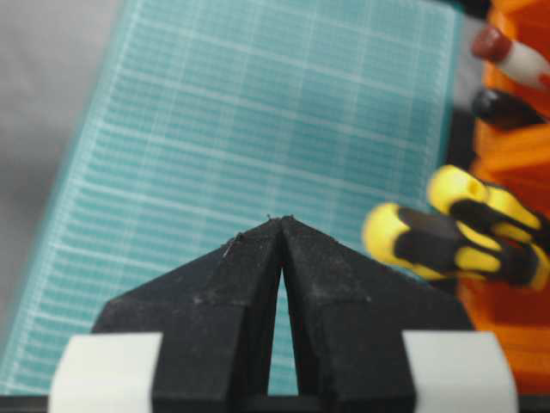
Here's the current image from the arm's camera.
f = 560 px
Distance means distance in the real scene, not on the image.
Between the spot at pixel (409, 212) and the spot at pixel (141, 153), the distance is 236 millimeters.
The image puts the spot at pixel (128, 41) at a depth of 441 millimeters.
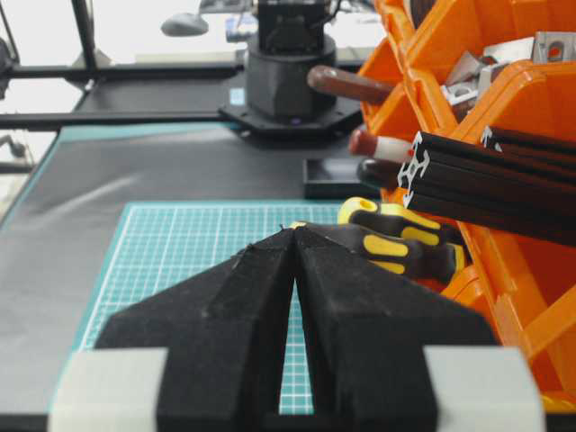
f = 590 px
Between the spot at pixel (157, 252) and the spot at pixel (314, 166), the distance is 193 millimeters.
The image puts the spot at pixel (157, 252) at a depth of 552 millimeters.
